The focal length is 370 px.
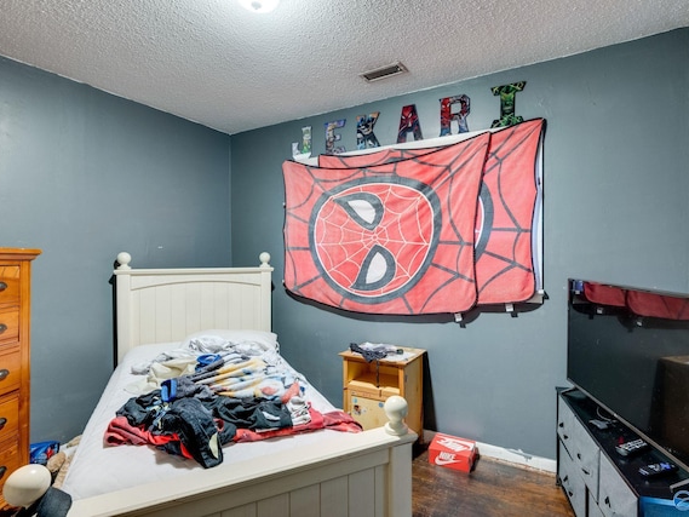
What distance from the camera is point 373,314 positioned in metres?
2.68

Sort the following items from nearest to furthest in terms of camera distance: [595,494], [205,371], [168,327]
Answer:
[595,494], [205,371], [168,327]

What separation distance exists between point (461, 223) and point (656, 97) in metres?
1.16

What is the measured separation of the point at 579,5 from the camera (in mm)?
1623

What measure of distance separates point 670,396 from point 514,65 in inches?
74.9

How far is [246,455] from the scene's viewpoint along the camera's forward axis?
1.23 m

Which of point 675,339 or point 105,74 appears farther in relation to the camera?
point 105,74

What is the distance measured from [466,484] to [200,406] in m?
1.54

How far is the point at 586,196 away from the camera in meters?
2.01

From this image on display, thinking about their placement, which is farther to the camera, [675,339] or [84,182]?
[84,182]

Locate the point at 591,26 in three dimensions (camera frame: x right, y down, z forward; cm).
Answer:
(123, -116, 177)

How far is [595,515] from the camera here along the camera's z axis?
55.5 inches

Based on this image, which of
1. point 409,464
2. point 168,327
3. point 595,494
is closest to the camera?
point 409,464

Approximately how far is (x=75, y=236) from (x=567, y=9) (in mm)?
3060

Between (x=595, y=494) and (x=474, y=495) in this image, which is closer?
(x=595, y=494)

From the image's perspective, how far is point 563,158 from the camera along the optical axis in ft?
6.80

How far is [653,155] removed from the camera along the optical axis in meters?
1.84

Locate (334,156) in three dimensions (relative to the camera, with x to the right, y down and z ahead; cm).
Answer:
(-7, -78, 281)

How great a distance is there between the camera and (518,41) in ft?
6.27

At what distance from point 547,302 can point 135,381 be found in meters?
2.31

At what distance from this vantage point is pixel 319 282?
2884mm

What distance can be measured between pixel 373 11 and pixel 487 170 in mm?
1100

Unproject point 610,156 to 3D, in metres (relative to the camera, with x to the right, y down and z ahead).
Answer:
(1.47, -0.56, 1.95)
